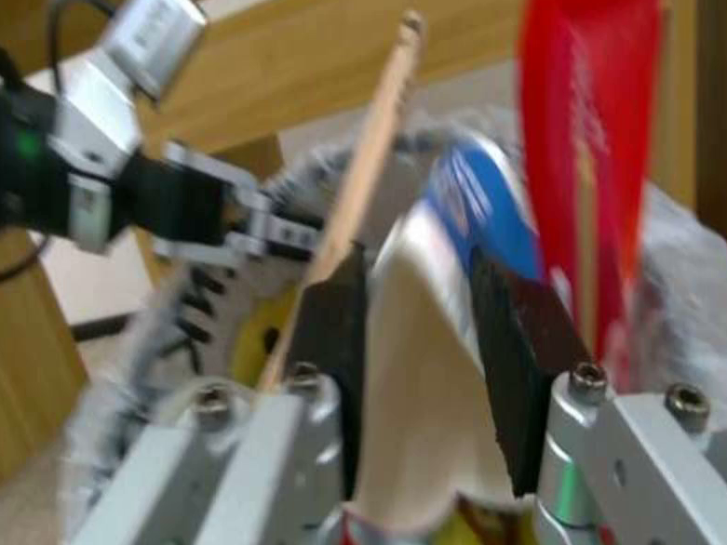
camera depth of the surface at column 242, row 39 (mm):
445
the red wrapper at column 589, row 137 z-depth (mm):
119
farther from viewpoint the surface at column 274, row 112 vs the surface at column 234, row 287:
surface at column 274, row 112
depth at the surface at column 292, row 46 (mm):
430
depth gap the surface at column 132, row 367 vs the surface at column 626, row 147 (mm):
70
